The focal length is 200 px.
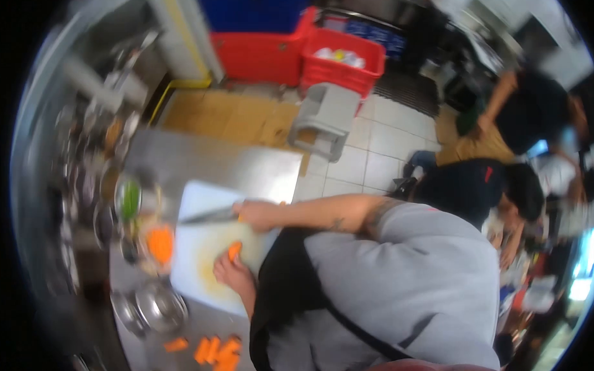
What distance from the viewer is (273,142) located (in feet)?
5.098

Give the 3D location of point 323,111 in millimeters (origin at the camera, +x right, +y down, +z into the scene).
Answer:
(156, -454, 1153)

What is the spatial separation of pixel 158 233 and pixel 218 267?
0.905 feet

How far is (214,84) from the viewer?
1481 millimetres

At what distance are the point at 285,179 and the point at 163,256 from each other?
0.508 metres

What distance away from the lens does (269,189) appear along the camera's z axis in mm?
624

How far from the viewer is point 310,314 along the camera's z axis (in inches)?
8.65

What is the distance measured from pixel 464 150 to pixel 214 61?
72.04 inches

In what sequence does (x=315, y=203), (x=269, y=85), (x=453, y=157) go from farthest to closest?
(x=269, y=85)
(x=453, y=157)
(x=315, y=203)

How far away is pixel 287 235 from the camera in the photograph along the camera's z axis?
1.784 ft

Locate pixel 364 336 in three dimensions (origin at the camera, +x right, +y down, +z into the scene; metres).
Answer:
(0.060, 0.145, 0.140)

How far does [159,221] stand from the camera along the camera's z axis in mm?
574

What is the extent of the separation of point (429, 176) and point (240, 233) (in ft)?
3.336

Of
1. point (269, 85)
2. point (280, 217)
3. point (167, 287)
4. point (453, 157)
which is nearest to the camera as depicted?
point (280, 217)

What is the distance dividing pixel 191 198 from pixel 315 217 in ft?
1.357

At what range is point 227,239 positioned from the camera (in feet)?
1.835

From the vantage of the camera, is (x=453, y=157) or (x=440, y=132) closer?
(x=453, y=157)

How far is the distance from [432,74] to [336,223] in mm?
2095

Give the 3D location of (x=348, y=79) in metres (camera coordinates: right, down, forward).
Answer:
(0.310, -0.665, 1.086)

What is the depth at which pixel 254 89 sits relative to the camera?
5.101ft

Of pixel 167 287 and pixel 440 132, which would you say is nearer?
pixel 167 287

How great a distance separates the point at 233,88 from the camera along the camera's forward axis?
151.1cm
